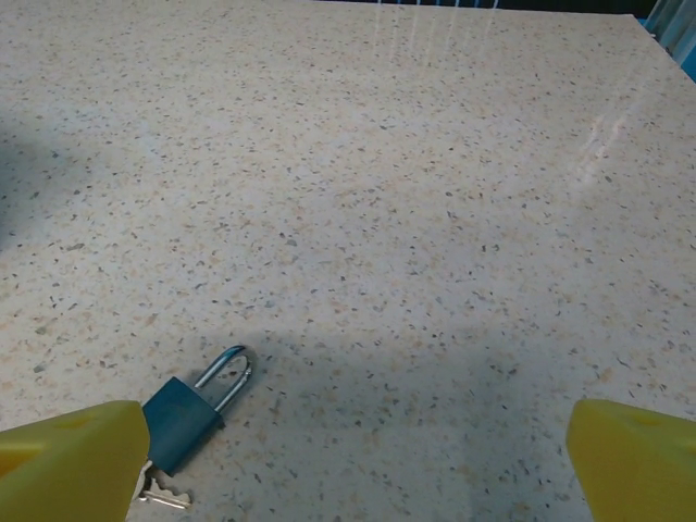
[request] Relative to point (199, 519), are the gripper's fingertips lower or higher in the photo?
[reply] higher
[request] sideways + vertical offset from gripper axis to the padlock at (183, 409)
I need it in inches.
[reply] 2.3in to the left, then 1.4in down
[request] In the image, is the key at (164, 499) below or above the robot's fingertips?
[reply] below
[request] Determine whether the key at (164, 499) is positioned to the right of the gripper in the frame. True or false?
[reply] false
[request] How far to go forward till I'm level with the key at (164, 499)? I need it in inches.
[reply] 0.9in
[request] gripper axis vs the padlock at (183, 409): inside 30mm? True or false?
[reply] false
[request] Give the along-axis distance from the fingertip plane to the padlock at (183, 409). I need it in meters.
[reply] 0.040m
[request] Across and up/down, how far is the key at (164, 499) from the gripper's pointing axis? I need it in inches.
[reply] 2.5in to the left, then 2.3in down
